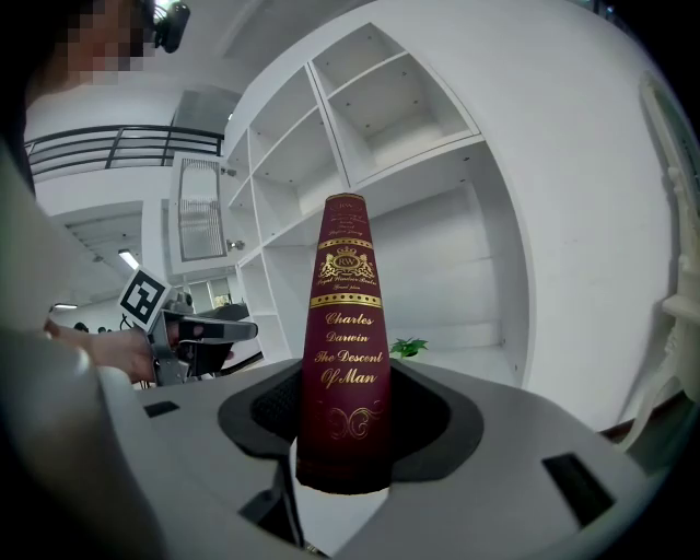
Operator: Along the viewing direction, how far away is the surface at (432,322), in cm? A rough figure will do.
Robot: 55 cm
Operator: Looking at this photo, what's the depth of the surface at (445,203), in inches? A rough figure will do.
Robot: 18 in
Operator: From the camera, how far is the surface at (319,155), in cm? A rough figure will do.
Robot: 58 cm
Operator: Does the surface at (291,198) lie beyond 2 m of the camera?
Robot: no
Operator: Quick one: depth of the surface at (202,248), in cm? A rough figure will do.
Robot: 60 cm
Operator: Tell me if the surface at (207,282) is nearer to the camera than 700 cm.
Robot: yes
